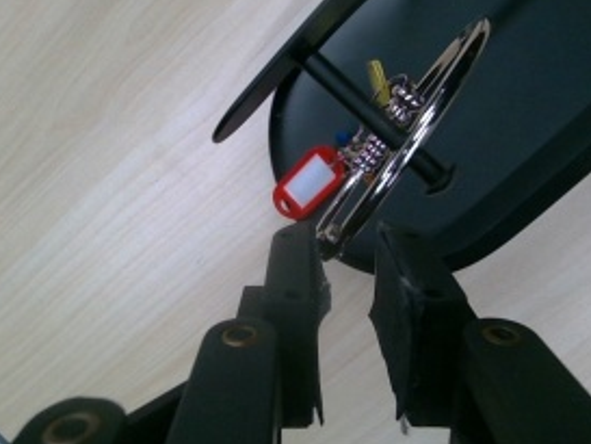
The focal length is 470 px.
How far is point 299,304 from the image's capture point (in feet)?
0.255

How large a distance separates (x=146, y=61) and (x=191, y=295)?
14.4 cm

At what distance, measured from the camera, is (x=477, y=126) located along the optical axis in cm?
26.7

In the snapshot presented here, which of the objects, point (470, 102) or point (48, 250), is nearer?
point (470, 102)

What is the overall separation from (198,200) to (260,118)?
6.2 cm

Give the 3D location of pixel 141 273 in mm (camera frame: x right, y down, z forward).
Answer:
(-97, 33, 296)

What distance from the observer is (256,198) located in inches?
11.17

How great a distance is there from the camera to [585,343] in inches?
11.14

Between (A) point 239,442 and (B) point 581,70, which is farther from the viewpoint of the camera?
(B) point 581,70

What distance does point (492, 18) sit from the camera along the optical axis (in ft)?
0.846

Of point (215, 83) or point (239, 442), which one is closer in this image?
point (239, 442)

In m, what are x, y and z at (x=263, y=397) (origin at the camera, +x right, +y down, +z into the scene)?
(-0.004, 0.022, 0.059)

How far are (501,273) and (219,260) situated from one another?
171mm

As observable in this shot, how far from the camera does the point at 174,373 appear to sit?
30.4cm

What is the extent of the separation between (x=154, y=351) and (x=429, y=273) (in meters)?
0.258

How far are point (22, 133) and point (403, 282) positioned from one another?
0.933 feet

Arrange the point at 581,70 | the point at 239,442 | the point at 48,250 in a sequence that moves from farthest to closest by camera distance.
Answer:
the point at 48,250 > the point at 581,70 > the point at 239,442

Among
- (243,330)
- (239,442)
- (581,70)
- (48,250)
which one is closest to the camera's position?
(239,442)

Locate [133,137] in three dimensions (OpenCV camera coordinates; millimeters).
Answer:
(-98, -51, 284)

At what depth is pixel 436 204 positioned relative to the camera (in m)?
0.276

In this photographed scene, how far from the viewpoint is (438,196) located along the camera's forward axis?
0.901ft

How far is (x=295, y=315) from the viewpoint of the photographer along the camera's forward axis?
78mm
